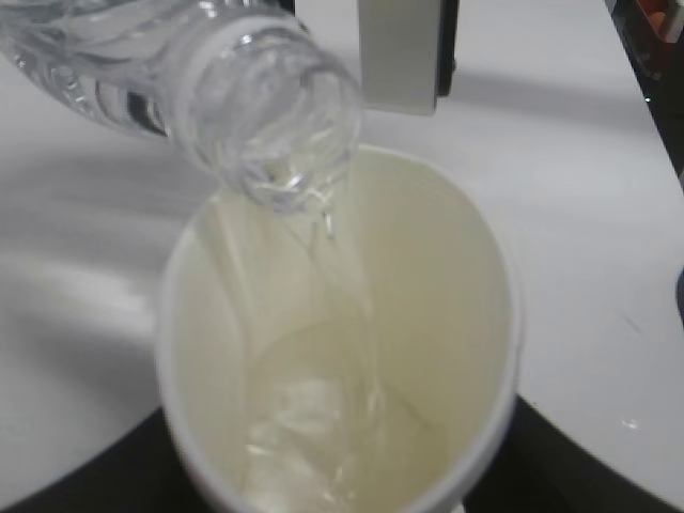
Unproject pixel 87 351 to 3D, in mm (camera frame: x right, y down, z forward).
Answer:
(-97, 43, 202)

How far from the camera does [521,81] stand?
0.396 metres

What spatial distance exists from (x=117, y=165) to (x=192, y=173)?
4.2 centimetres

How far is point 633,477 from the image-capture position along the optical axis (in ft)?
0.586

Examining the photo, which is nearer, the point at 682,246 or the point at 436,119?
the point at 682,246

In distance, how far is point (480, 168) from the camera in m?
0.309

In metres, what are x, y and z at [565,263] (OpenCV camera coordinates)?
(0.107, 0.012, 0.254)

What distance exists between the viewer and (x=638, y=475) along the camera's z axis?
0.179 meters

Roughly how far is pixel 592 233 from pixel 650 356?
2.95 inches

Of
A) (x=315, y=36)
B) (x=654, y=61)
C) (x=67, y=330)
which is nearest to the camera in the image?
(x=67, y=330)

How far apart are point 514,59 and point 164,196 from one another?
30.1 cm

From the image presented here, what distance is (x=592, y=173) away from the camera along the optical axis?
311 mm

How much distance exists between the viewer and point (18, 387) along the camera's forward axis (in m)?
0.190

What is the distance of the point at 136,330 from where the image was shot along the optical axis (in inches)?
8.28

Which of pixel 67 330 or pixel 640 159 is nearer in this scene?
pixel 67 330

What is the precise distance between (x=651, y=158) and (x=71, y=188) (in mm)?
336

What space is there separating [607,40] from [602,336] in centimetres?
34.7

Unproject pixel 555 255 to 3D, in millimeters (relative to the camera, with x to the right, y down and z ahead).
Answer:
(104, 8, 257)

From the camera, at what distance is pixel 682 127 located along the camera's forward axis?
4.061 feet

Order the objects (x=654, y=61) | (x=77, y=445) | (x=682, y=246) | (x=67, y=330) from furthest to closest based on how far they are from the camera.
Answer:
(x=654, y=61) > (x=682, y=246) > (x=67, y=330) > (x=77, y=445)

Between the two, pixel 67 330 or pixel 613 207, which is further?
pixel 613 207

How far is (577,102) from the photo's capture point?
0.376 m

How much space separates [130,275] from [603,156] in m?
0.278
